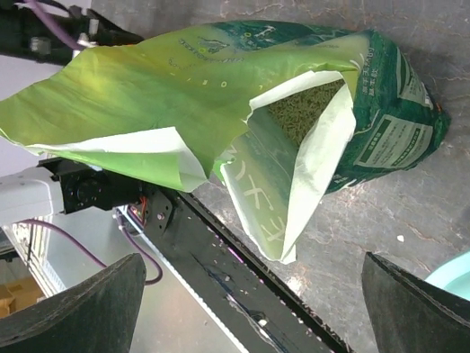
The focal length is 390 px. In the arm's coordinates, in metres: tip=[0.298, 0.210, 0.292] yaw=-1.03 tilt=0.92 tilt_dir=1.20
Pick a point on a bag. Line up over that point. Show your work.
Bag: at (243, 87)
Going straight down, the gripper lands at: (440, 187)
Error right in the image ≈ -0.067 m
Error up in the image ≈ 0.077 m
Image right, in the arm's axes = (cos(yaw), sin(yaw)) = (cos(-1.03), sin(-1.03)) = (0.515, -0.857)
Image up, in the arm's axes = (-sin(yaw), cos(yaw)) = (0.857, 0.515)
Move = error right × image right + error up × image up = -0.067 × (0.515, -0.857) + 0.077 × (0.857, 0.515) = (0.031, 0.097) m
Goal = tip + move = (0.298, 0.210) + (0.031, 0.097) = (0.329, 0.307) m
Length of the move = √(0.031² + 0.097²) = 0.102 m
Already lined up (within 0.02 m)? 0.102 ≥ 0.02, so no
